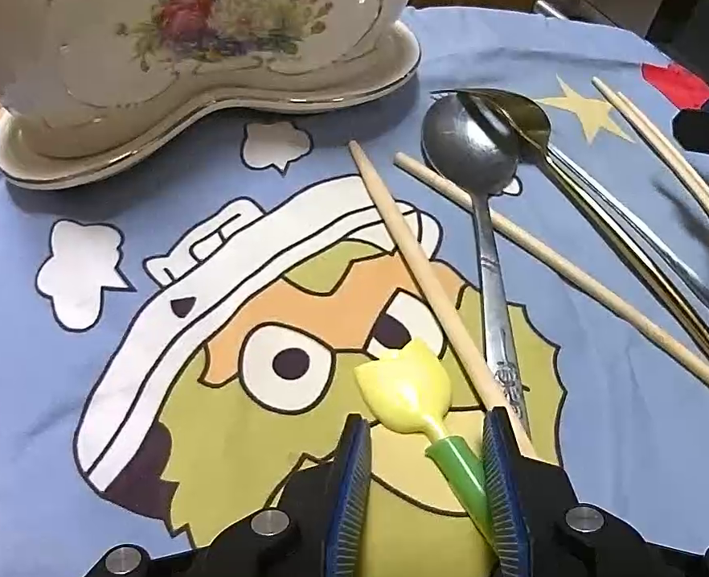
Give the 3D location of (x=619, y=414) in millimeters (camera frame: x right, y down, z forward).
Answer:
(81, 39, 134)

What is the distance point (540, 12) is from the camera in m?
0.548

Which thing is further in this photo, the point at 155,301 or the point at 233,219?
the point at 233,219

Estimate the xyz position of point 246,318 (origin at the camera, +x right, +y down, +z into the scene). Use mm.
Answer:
(-33, 9, 147)

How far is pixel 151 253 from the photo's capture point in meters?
0.158

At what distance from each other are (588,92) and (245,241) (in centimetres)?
19.6

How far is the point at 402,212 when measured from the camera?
0.578 feet

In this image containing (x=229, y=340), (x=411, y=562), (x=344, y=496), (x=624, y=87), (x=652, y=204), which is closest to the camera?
(x=344, y=496)

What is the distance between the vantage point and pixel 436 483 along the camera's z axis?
0.122m

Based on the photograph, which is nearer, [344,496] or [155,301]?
[344,496]

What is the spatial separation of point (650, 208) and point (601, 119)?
0.061 m

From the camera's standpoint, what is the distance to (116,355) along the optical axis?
136 mm

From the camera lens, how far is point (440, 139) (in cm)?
18.6

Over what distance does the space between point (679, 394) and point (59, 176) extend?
0.736ft

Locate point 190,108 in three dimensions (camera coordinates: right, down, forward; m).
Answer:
(-0.062, -0.065, 0.167)

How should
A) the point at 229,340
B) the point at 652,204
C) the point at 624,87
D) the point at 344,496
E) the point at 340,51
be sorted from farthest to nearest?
the point at 624,87, the point at 652,204, the point at 340,51, the point at 229,340, the point at 344,496

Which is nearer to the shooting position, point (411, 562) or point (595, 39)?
point (411, 562)

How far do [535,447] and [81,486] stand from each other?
12.9 cm

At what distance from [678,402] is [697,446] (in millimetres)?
17

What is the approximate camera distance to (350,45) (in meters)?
0.162

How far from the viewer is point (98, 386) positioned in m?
0.131

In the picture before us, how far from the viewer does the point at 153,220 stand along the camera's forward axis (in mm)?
165

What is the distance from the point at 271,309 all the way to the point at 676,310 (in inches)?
5.70
